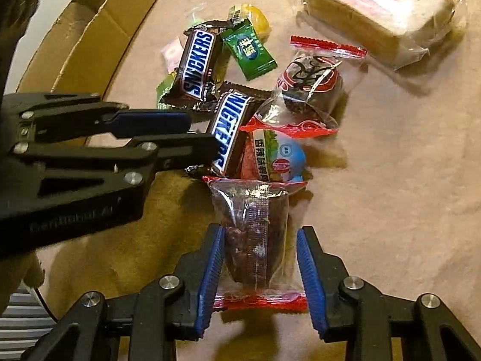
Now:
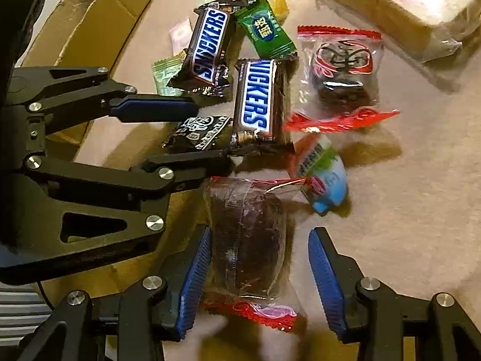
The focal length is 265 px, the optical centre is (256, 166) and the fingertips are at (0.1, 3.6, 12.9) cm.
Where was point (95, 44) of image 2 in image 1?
[92, 62]
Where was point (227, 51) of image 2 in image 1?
[214, 69]
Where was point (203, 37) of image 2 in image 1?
[191, 57]
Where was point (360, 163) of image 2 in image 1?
[337, 166]
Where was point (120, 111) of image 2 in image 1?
[114, 124]
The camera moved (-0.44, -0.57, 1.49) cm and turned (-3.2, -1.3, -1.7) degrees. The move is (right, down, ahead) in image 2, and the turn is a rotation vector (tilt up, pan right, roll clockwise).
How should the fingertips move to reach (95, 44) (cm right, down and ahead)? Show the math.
Same point in image 1: (92, 62)
Lens distortion: too large to triangulate
Depth by eye: about 19.2 cm
Right of the camera: about -14.9 cm
Down from the camera: about -11.2 cm
Offset = (right, down, depth) - fingertips = (-14.9, -11.2, 19.2) - (0.1, 3.6, 12.9) = (-15.0, -14.8, 6.3) cm
Between the fingers? no
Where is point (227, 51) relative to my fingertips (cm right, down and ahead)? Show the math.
Same point in image 1: (214, 69)
Lens distortion: small
Without the rotation = (214, 69) rotated by (3.2, 1.3, 1.7) degrees = (222, 51)
Shift in x = 222 - 227 = -5 px, too small to triangulate
Depth by eye: about 16.5 cm
Right of the camera: about -2.0 cm
Down from the camera: about -7.7 cm
Offset = (right, down, depth) - fingertips = (-2.0, -7.7, 16.5) - (0.1, 3.6, 12.9) = (-2.1, -11.3, 3.6) cm
Between the fingers? no
